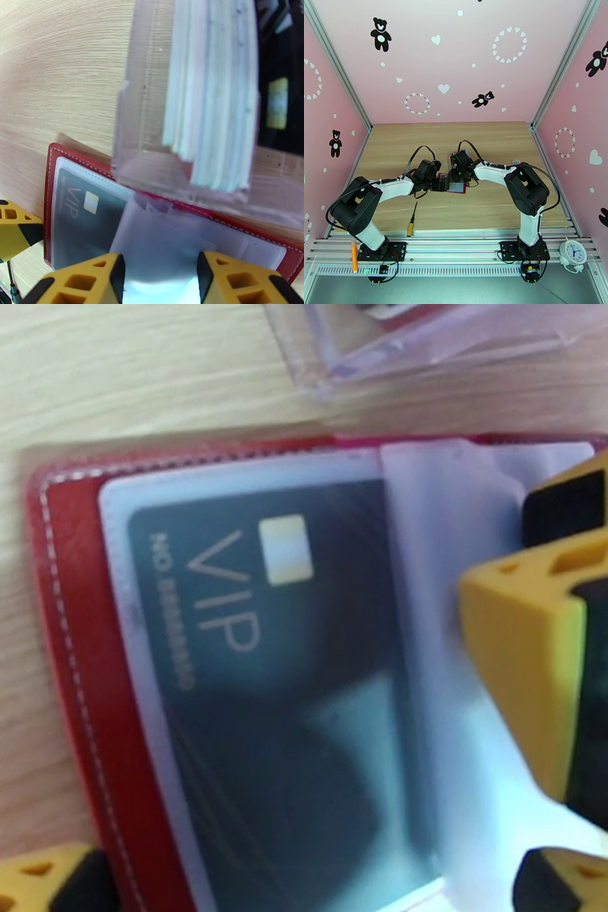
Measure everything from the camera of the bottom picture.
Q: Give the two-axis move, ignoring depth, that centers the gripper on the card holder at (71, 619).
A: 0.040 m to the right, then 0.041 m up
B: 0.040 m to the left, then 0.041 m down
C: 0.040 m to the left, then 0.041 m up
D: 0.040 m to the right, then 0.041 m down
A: C
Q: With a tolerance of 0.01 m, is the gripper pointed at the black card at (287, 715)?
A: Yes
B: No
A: B
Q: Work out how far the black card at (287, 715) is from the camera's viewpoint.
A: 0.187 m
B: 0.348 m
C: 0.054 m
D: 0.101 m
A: D
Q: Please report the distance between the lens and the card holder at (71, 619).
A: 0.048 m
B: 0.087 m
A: B
